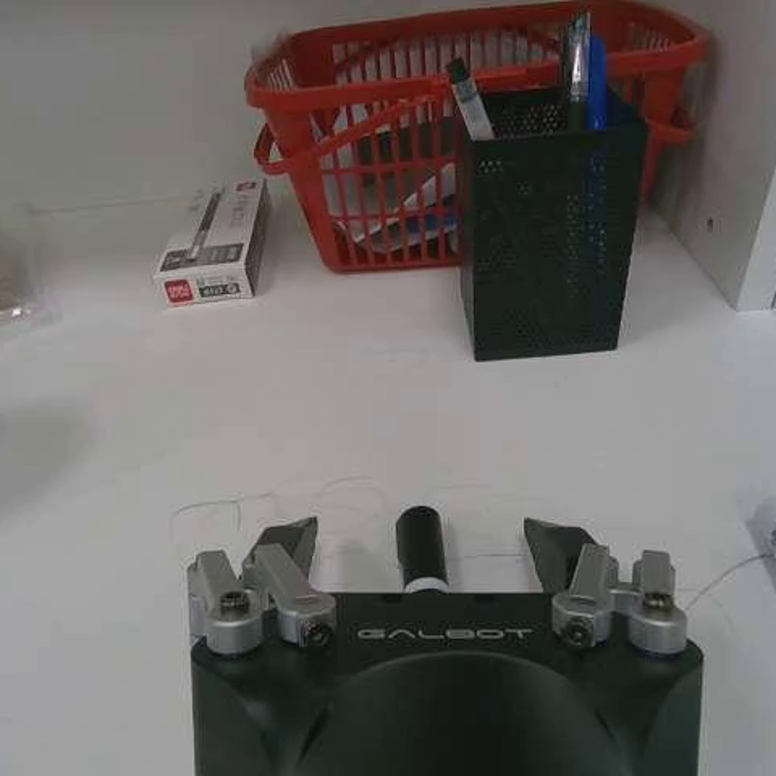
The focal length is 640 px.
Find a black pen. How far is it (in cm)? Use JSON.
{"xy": [417, 542], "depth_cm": 21.6}
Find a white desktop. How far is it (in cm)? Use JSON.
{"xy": [123, 485], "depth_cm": 27.5}
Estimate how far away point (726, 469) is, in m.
0.249
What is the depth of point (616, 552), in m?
0.225
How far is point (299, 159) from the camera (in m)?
0.341
